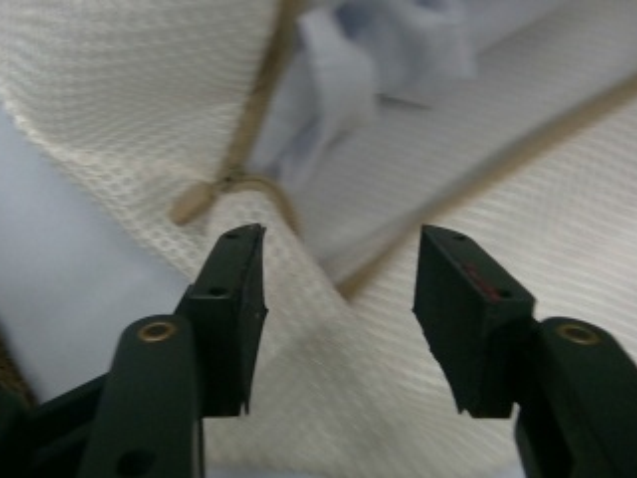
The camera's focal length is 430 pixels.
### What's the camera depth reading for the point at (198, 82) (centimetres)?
It's roughly 14.6 cm from the lens.

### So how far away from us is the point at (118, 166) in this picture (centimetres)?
The depth is 14.6 cm.

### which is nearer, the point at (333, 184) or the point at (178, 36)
Pretty sure it's the point at (178, 36).

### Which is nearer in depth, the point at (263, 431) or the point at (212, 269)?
The point at (212, 269) sits closer.

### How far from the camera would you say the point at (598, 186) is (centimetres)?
Looks like 15.3 cm.

